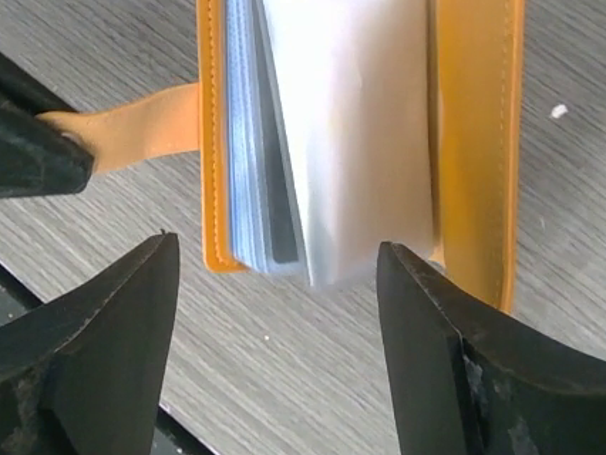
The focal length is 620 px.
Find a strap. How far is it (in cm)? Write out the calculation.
Pixel: (134, 125)
Edges: (120, 106), (132, 164)
Span in the image = sqrt((132 - 120)^2 + (164 - 106)^2) = 59 px
Real span ≈ 1.7 cm
Distance from the camera = focal length * real span / span in the image = 620 * 1.7 / 59 = 17.9 cm
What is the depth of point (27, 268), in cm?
27.1
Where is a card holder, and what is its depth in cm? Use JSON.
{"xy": [474, 83], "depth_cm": 15.5}
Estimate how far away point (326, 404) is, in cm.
24.1
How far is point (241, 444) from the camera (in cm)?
25.4
